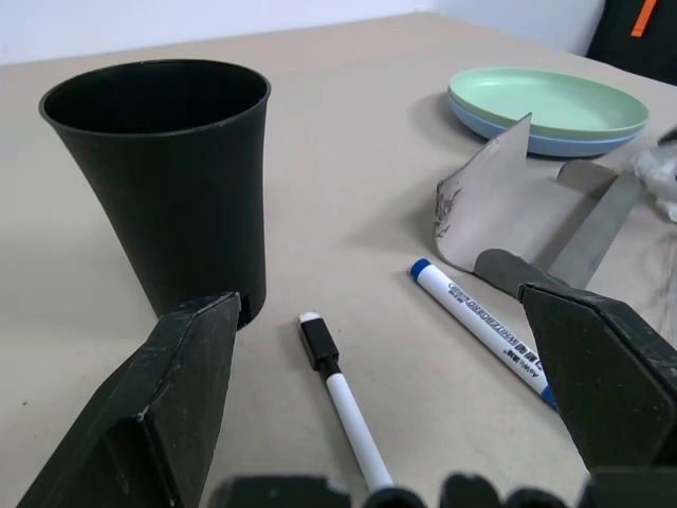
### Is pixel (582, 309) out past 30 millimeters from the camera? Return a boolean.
True

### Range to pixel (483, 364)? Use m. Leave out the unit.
0.187

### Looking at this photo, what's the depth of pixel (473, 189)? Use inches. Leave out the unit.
9.7

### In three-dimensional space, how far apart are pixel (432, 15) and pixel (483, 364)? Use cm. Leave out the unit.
70.4

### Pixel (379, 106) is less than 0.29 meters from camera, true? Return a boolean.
False

